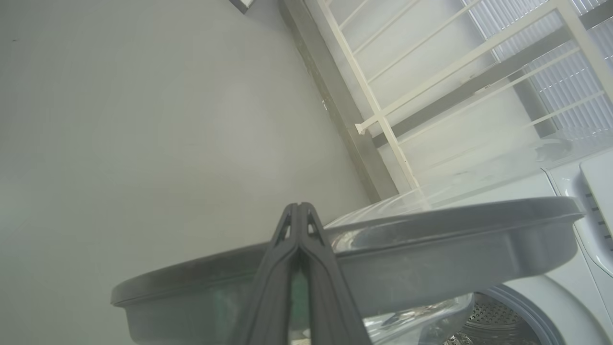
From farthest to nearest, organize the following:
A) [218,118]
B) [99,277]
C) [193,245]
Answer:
[218,118] > [193,245] > [99,277]

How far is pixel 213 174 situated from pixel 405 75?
865 millimetres

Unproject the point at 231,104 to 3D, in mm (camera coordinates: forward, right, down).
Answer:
(876, -272, -232)

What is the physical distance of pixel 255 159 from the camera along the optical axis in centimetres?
84.9

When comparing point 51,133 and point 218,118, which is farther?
point 218,118

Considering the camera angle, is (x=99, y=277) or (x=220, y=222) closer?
(x=99, y=277)

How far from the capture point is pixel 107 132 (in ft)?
1.877

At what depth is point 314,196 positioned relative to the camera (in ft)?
3.156

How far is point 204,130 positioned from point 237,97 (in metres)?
0.220

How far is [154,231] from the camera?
55.4 cm

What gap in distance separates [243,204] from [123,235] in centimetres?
31.1

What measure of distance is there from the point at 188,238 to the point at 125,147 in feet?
0.920

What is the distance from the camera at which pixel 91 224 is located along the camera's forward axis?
481mm

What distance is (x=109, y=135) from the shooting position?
0.573m

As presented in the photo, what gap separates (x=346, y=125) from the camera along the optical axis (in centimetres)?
113.1

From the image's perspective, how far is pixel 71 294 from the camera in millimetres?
416

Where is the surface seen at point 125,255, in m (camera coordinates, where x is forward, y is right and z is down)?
(0.498, -0.387, 0.192)

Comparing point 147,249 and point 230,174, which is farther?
point 230,174

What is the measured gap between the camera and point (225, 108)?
2.792 feet

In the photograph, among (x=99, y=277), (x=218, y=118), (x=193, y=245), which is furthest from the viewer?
(x=218, y=118)

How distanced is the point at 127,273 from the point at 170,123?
410mm

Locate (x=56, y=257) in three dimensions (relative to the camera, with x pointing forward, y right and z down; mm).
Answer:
(424, -471, 172)

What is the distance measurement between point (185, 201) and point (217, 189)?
0.097m
